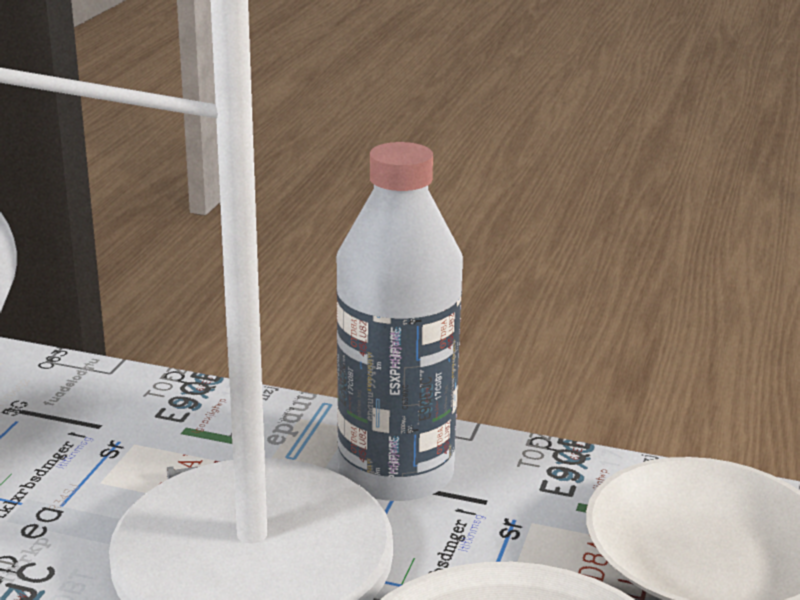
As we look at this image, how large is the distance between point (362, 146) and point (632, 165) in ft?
1.83

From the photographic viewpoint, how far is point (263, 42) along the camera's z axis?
3462 millimetres

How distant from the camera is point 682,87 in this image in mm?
3196

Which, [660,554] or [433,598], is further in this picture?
[660,554]

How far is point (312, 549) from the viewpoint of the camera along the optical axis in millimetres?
639

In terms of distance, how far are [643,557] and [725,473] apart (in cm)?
7.3

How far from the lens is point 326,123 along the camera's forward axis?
293.9 centimetres

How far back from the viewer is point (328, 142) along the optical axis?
2.84 meters

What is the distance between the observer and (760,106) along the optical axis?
10.118 ft

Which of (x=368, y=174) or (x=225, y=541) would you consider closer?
(x=225, y=541)

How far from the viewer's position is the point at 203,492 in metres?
0.68

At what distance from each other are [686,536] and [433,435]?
0.443 ft

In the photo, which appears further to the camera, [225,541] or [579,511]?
[579,511]

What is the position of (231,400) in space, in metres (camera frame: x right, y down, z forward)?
(-0.076, 0.045, 0.610)

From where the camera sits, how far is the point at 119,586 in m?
0.62

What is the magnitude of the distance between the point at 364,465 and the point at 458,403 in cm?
123.9

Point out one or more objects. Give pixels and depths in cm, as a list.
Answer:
- bottle (398, 333): 65.2 cm

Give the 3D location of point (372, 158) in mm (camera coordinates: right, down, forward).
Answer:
(-13, -67, 637)
